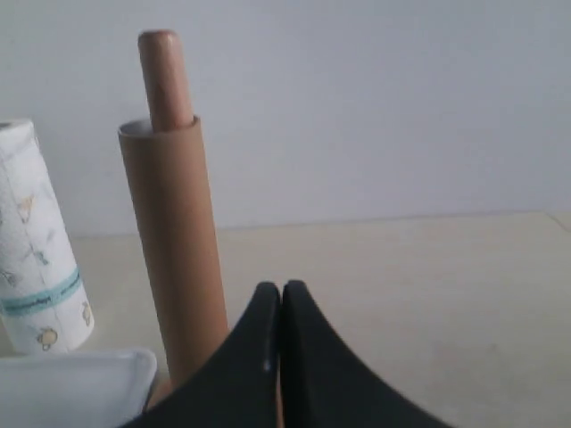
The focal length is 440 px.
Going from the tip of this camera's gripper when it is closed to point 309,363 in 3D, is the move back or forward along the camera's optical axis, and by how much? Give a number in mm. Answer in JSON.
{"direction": "back", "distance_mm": 43}

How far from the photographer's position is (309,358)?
79 mm

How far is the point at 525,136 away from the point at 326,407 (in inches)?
26.01

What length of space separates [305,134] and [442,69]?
7.93 inches

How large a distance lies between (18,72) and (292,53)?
0.385 metres

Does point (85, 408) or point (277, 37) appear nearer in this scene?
point (85, 408)

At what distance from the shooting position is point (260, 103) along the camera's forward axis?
0.622m

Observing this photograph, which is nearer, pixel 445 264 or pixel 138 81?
pixel 445 264

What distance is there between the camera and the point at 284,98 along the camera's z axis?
24.29 inches

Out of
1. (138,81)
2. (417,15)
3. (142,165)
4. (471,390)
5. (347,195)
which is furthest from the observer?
(347,195)

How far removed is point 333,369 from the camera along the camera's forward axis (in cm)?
7.6

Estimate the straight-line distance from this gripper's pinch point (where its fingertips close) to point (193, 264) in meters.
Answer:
0.189

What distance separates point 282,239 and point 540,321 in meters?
0.346

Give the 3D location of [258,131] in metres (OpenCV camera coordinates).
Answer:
(-0.037, -0.093, 0.638)

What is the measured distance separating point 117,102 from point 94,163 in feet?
0.348

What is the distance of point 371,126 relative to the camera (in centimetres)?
62.7

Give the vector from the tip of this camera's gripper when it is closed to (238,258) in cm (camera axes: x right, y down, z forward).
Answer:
(-6.4, 5.8, 50.6)

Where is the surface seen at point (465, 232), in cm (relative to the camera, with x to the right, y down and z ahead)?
(26.3, 5.4, 64.2)

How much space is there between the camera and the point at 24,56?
61.3cm

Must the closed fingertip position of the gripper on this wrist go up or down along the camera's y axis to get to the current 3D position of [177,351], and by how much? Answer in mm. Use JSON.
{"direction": "down", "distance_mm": 82}

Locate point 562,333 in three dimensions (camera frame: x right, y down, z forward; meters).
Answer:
(0.274, 0.136, 0.437)

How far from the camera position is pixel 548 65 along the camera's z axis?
0.583 metres

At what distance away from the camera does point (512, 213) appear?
0.677 metres

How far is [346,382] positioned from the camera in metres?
0.072

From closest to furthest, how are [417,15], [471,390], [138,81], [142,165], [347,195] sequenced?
[142,165]
[471,390]
[417,15]
[138,81]
[347,195]

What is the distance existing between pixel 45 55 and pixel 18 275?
13.14 inches
